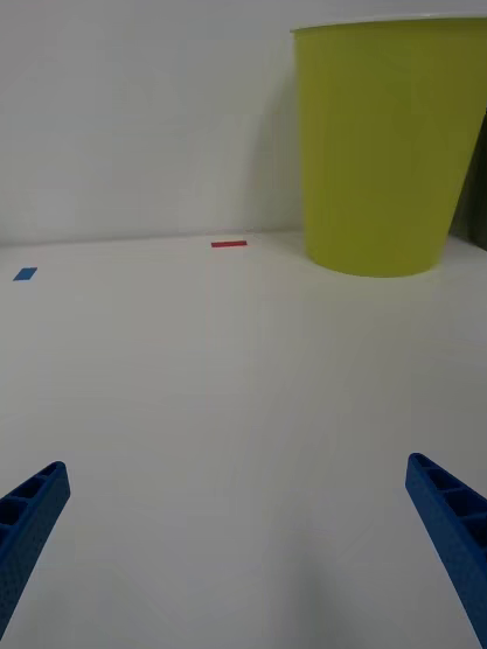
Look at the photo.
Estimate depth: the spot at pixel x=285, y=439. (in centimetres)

Roughly 28 centimetres.

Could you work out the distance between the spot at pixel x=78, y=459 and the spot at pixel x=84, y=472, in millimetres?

Close to 13 millimetres.

